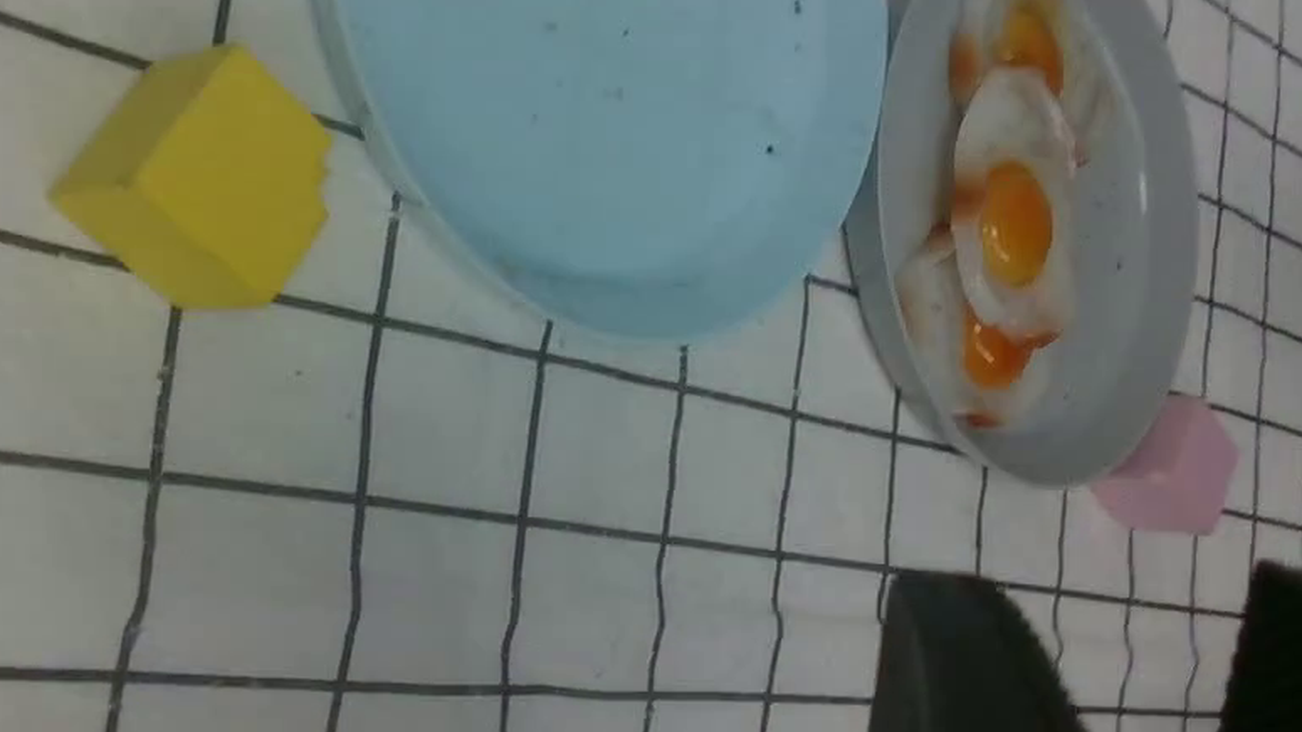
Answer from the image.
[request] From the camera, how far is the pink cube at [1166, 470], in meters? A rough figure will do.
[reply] Estimated at 0.51 m.
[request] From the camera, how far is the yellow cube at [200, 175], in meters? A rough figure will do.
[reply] Estimated at 0.27 m.
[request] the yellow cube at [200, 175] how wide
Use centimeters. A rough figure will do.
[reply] Around 5 cm, I'd say.
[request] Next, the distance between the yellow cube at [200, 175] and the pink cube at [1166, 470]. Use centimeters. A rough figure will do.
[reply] I'd say 37 cm.
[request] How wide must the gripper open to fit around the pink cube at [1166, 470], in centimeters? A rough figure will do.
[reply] It measures about 5 cm.
